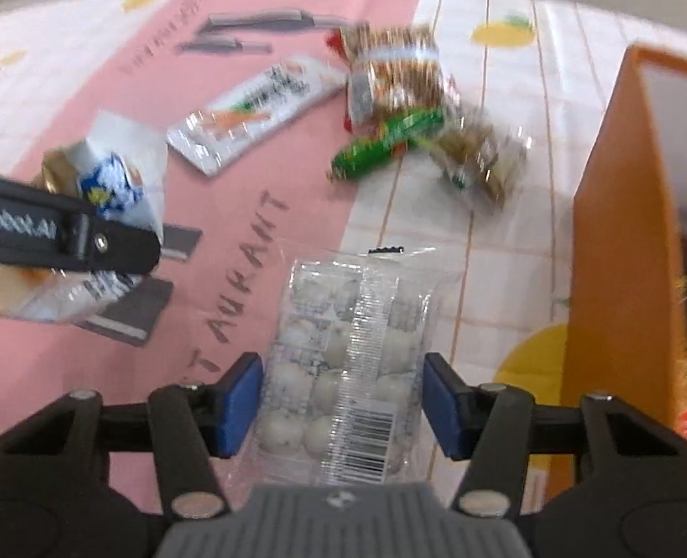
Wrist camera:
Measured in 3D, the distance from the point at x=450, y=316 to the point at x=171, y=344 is 0.145m.
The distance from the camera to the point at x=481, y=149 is 0.258m.
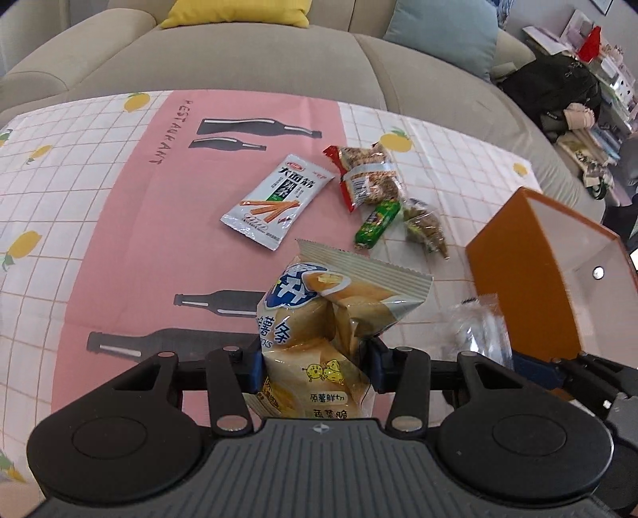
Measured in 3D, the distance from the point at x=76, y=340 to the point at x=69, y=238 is 0.118m.
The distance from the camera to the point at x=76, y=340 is 0.188m.
